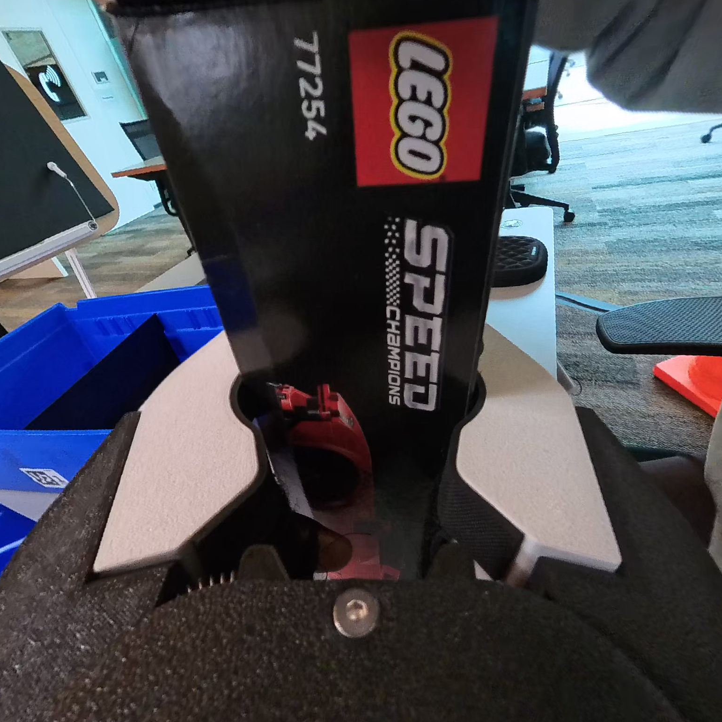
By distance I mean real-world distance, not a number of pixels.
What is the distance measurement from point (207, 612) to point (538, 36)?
1.126 ft

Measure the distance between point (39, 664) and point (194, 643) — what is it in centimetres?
2.1

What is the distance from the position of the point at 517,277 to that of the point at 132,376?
1.528 ft

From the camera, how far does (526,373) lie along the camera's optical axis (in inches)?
3.92

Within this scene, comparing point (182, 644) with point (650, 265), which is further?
point (650, 265)

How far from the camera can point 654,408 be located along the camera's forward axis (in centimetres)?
112.1

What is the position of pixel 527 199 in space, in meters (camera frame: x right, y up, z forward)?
(1.019, 0.997, 2.290)

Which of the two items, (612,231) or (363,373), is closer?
(363,373)

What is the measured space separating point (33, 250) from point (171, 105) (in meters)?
0.574

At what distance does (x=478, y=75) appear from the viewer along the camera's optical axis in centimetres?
4.8

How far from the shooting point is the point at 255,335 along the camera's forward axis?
7.9 centimetres

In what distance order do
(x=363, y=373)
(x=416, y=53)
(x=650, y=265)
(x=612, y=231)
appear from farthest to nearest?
(x=612, y=231) > (x=650, y=265) > (x=363, y=373) > (x=416, y=53)

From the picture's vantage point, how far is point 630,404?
114.6 centimetres

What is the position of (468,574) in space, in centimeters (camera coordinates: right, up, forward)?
(1.6, -3.2, 5.8)

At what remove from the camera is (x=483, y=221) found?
0.196 ft

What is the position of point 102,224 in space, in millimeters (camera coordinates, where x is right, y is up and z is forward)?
(-391, 208, 558)

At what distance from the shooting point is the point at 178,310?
43.6cm

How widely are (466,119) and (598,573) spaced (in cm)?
7.0

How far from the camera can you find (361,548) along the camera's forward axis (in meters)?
0.119

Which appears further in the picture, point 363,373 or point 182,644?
point 363,373

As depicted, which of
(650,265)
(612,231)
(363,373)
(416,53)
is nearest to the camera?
(416,53)

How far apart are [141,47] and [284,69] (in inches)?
0.79

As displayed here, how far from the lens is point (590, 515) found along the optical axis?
0.217 ft
